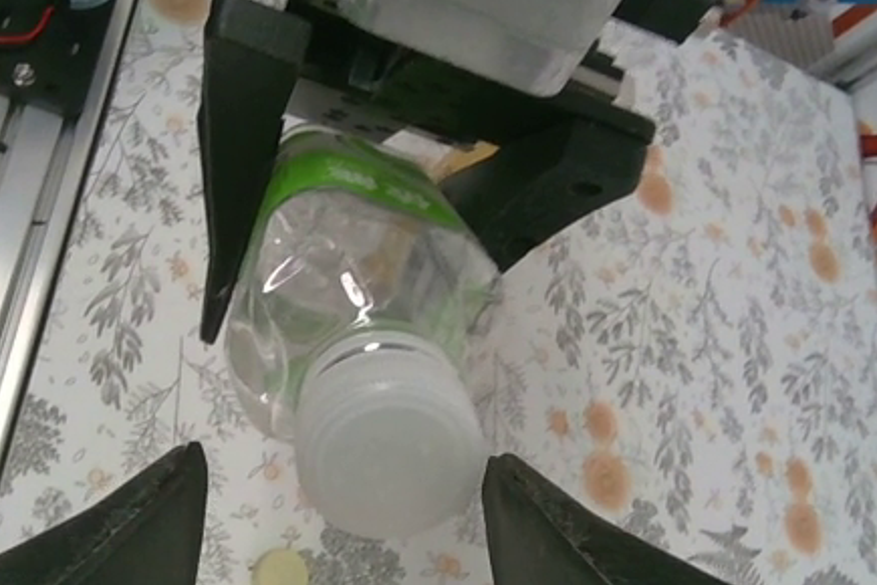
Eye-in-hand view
1. Looking at the white cap located at [392, 452], how wide is it? (in cm) Tell me briefly.
The white cap located at [392, 452] measures 3.1 cm across.
2. Work out how far the white cap located at [392, 452] is from the camera's viewpoint. (in cm) Tell me briefly.
From the viewpoint of this photo, the white cap located at [392, 452] is 13.5 cm away.
